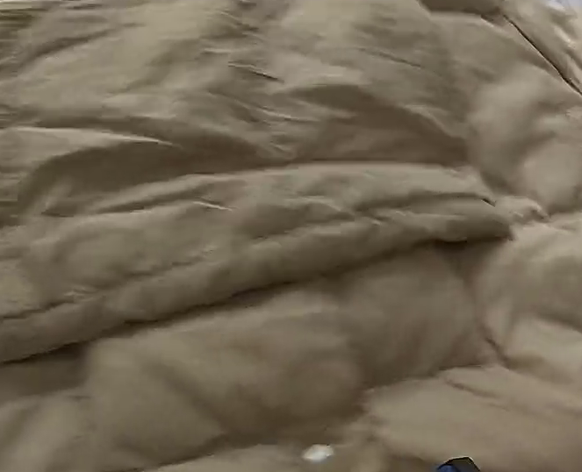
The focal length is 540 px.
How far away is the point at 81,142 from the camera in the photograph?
0.17 m

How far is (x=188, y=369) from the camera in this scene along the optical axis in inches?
6.27

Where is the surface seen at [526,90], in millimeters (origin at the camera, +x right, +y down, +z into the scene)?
(128, -80, 268)

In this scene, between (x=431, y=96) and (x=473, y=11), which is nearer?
(x=431, y=96)

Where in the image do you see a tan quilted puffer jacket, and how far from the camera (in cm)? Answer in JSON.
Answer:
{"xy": [202, 232], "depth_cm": 17.3}

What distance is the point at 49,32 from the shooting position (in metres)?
0.20

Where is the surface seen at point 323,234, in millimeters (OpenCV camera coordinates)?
(11, -1, 183)

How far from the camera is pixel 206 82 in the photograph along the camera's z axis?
0.660 ft

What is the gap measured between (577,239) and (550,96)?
0.09 m

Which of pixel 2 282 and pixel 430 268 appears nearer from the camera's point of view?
pixel 2 282

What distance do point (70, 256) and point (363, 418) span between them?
0.11 m

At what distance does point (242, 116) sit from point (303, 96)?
0.03 metres

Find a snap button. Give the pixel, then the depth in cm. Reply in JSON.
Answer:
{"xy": [322, 469], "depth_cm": 15.9}

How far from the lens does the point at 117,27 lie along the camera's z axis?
0.675 feet

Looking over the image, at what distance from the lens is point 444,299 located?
20.1 cm

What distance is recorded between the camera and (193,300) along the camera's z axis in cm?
16.5

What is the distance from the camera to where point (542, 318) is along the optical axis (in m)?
0.21

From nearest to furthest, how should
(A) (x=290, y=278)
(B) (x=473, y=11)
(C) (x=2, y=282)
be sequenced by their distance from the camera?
(C) (x=2, y=282) < (A) (x=290, y=278) < (B) (x=473, y=11)

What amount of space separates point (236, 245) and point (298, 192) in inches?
1.20
